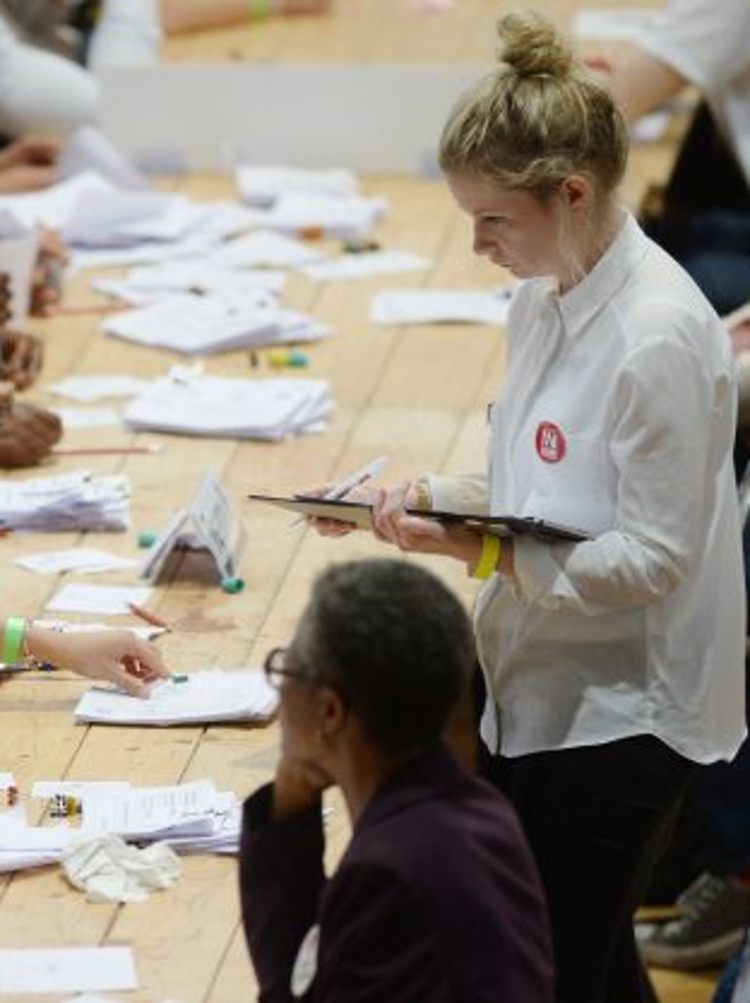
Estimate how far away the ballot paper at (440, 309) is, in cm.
1216.4
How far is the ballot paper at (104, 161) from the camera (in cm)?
1433.6
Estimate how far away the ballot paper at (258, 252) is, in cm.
1309.8
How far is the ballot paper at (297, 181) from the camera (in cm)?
1417.2
